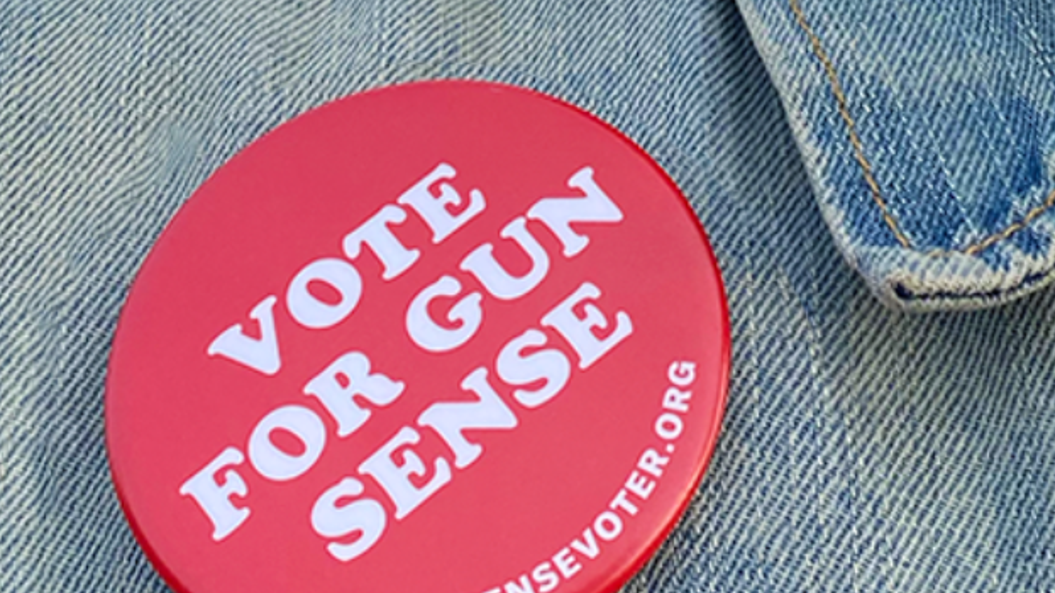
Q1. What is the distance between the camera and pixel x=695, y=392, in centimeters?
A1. Approximately 23.3 centimeters.

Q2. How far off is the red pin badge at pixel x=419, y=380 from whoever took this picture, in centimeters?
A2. I'd estimate 23.6 centimeters.

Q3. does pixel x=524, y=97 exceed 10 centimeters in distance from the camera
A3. Yep.

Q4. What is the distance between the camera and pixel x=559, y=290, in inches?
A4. Looks like 9.4 inches.

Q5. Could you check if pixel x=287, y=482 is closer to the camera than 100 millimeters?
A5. Nope.

